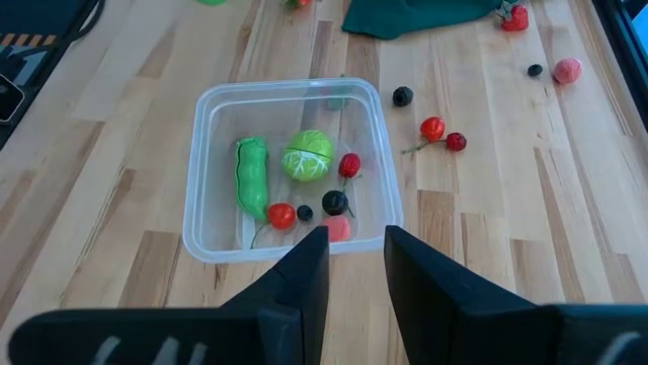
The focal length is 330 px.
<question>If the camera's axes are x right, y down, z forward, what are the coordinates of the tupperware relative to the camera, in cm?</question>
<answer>[-3.4, 3.2, 31.4]</answer>
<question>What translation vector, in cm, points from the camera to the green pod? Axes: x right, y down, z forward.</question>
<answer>[-7.3, -0.6, 31.5]</answer>
